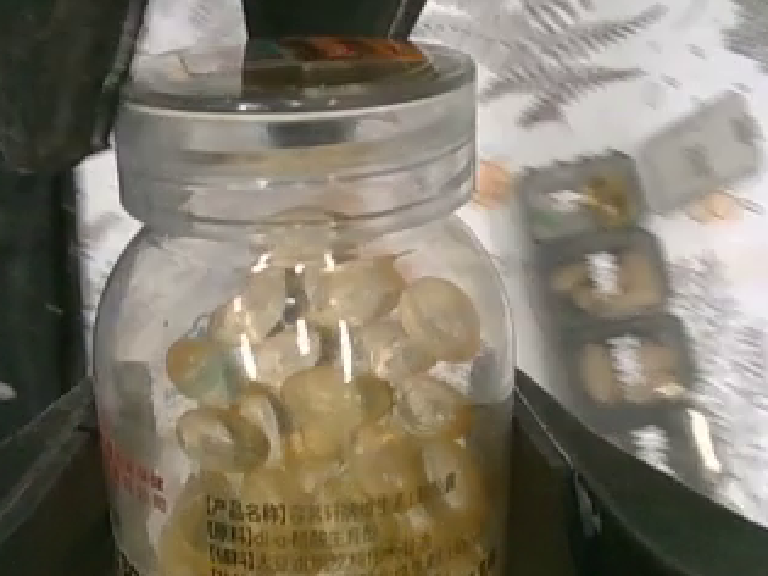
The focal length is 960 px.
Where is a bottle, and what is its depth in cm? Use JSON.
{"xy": [305, 340], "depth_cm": 9.6}
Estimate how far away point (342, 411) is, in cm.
9.6
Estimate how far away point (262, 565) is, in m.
0.100
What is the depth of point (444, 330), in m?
0.102
